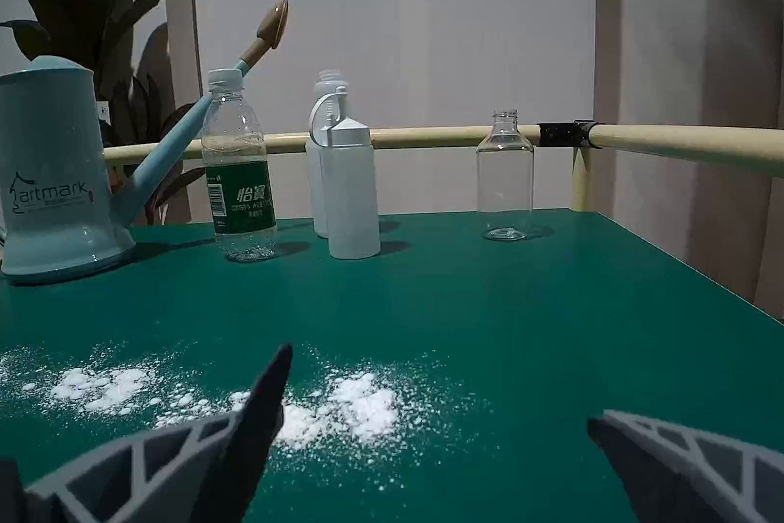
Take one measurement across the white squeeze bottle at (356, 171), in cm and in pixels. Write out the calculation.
Real size ~ 5.0 cm
Edges: (322, 174), (375, 170)
Size in the image = sqrt((375 - 322)**2 + (174 - 170)**2) = 53 px
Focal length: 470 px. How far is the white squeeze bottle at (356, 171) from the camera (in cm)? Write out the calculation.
Distance = focal length * real size / size in the image = 470 * 5.0 / 53 = 44.3 cm
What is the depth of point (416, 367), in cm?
25.5
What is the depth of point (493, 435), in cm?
19.6
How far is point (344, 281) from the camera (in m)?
0.404
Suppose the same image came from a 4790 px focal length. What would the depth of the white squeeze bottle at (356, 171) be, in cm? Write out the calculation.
Distance = focal length * real size / size in the image = 4790 * 5.0 / 53 = 451.9 cm
